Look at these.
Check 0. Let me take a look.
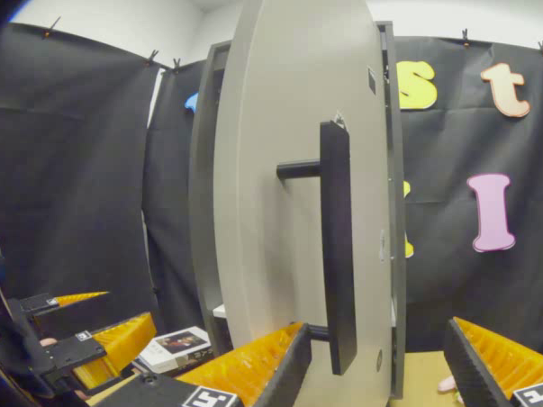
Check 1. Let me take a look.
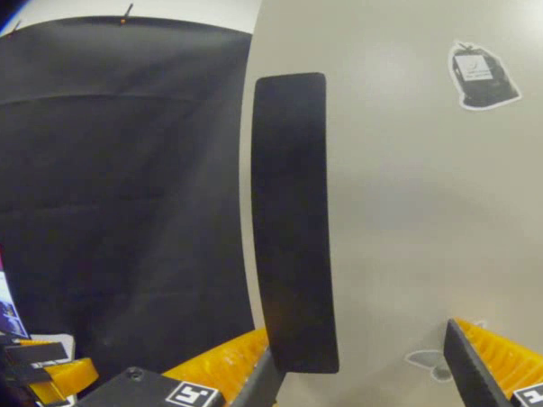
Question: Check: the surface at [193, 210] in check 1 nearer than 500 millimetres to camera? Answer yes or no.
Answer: No

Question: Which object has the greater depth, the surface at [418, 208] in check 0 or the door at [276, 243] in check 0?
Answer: The surface at [418, 208] in check 0

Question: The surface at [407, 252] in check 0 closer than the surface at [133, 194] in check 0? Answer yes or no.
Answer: Yes

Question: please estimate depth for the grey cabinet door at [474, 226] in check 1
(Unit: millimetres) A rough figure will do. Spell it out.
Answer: One hundred twenty-four millimetres

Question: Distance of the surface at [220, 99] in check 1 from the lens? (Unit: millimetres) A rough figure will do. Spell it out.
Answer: Eight hundred seventy-nine millimetres

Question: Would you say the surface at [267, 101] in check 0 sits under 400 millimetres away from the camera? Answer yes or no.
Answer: Yes

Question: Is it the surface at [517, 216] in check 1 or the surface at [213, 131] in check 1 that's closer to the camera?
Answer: The surface at [517, 216] in check 1

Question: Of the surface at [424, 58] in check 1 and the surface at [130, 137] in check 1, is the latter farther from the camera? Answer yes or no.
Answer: Yes

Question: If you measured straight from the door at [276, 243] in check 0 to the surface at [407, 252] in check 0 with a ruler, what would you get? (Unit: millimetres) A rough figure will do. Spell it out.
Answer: Eight hundred forty-five millimetres

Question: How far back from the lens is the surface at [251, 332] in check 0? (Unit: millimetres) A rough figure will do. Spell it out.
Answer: One hundred forty-five millimetres

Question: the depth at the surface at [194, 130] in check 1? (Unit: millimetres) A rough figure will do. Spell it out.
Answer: Eight hundred thirty-six millimetres

